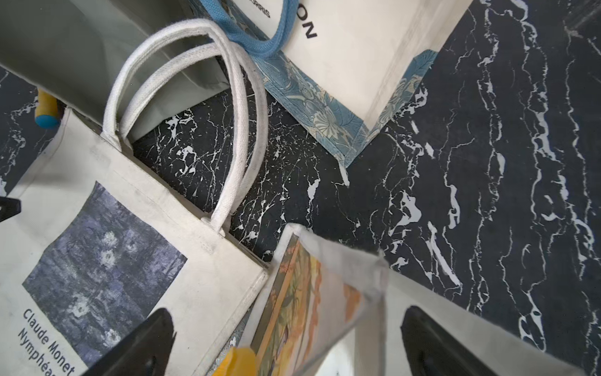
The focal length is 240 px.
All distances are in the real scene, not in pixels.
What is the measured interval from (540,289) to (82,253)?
1.859 feet

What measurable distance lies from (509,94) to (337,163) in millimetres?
250

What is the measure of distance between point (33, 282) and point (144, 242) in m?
0.164

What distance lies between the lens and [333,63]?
0.196m

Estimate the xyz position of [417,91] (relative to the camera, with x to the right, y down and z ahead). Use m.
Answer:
(0.165, -0.127, 0.340)

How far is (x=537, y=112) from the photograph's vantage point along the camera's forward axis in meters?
0.327

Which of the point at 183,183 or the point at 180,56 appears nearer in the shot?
the point at 180,56

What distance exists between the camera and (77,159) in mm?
307

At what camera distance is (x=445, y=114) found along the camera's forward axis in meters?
0.331

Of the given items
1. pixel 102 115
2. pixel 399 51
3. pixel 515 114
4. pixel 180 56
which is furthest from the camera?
pixel 515 114

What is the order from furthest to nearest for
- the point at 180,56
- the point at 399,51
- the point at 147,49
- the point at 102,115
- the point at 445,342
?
the point at 102,115, the point at 180,56, the point at 147,49, the point at 399,51, the point at 445,342

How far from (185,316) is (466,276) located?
0.340m

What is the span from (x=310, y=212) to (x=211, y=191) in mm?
139

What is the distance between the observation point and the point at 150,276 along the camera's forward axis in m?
0.290

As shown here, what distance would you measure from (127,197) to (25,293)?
17.8 centimetres

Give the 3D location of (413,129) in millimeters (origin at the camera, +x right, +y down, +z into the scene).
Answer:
(154, -75, 329)

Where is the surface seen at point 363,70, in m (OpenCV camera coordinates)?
(0.047, -0.083, 0.180)

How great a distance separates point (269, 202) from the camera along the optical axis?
0.317m

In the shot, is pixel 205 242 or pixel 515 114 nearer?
pixel 205 242

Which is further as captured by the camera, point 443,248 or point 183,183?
point 183,183

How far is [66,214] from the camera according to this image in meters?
0.307

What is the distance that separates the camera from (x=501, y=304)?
285 millimetres

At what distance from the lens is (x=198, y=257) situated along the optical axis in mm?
287
